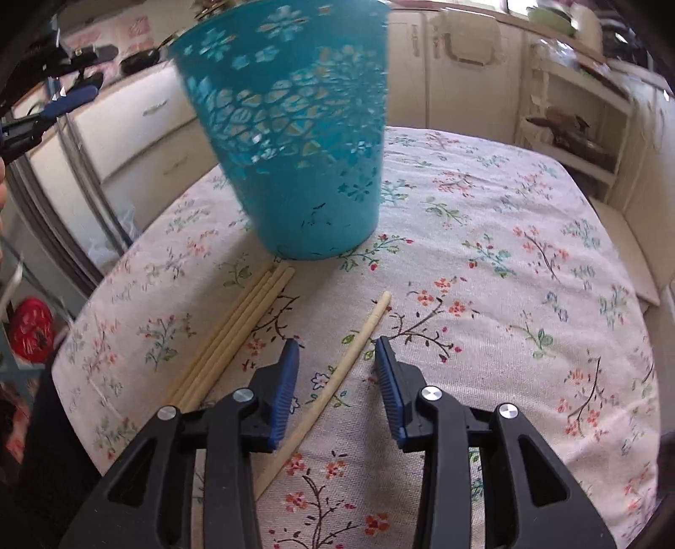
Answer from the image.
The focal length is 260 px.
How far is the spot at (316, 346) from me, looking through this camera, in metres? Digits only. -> 0.135
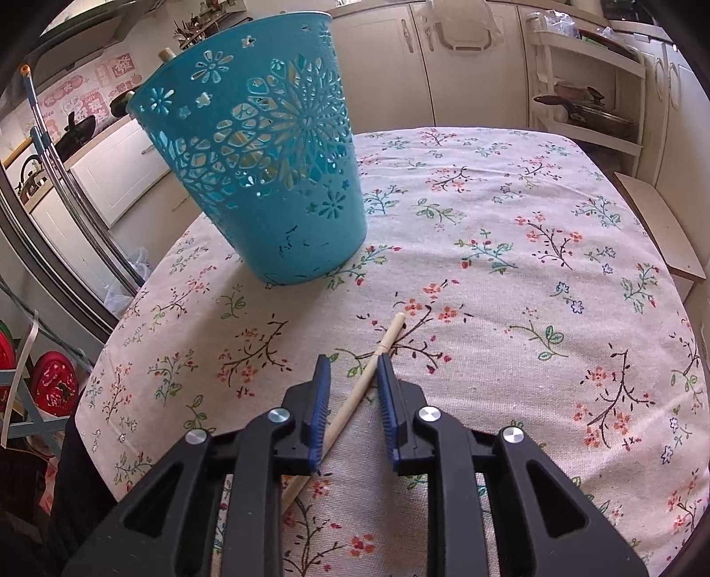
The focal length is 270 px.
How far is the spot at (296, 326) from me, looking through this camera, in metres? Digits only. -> 0.161
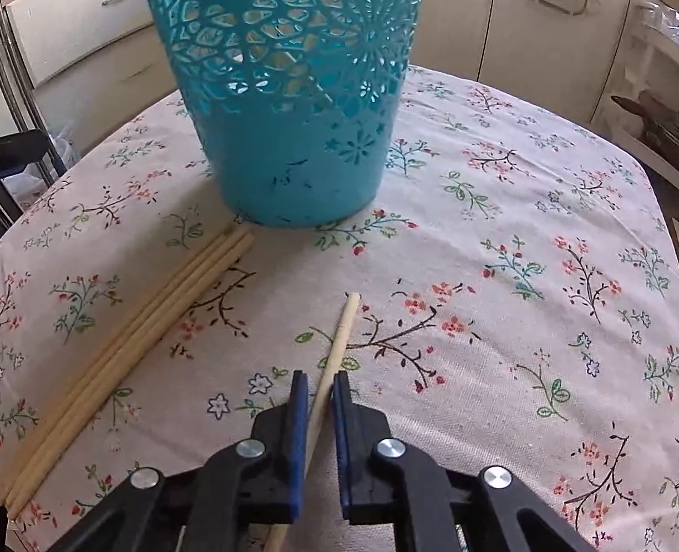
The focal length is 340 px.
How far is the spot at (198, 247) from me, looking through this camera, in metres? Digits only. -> 0.167
